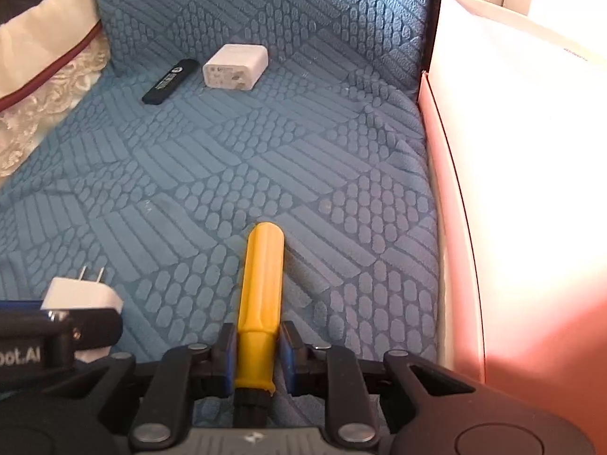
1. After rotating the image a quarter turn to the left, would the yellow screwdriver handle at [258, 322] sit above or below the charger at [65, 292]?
above
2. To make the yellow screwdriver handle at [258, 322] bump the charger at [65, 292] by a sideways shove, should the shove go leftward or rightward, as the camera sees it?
leftward
